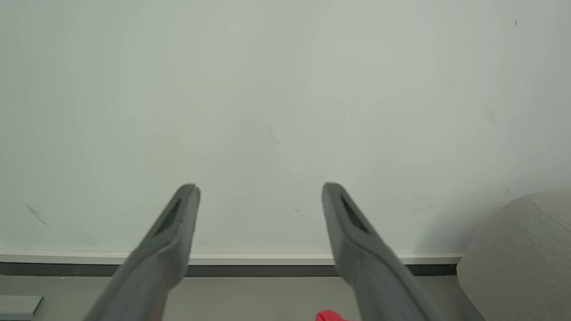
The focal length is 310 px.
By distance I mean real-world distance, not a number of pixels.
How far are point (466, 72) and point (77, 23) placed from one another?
0.672 meters

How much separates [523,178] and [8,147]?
1.079m

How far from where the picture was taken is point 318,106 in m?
0.573

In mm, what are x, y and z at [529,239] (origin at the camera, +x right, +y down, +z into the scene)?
(410, 134, 539)

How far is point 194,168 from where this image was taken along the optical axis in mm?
587

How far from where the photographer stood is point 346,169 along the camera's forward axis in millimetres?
645

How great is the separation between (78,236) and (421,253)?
2.687 feet

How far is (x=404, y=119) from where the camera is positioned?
24.18 inches

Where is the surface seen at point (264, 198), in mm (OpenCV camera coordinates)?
(-45, 81, 646)

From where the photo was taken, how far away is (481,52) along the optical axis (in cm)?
57.8

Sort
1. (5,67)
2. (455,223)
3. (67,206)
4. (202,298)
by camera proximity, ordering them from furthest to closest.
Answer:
(455,223) > (202,298) > (67,206) > (5,67)

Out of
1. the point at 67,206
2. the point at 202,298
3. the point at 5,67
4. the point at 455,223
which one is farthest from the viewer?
the point at 455,223

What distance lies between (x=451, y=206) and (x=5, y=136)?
0.938 meters

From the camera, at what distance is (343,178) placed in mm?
655

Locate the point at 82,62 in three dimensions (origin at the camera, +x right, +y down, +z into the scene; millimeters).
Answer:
(-332, -162, 468)

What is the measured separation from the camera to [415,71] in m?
0.574

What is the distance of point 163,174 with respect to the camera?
580mm

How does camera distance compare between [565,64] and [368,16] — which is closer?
[368,16]

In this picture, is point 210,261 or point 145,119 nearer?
point 145,119

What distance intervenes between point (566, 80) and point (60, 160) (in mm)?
994

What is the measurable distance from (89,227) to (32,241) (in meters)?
0.137

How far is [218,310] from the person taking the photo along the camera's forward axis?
645mm
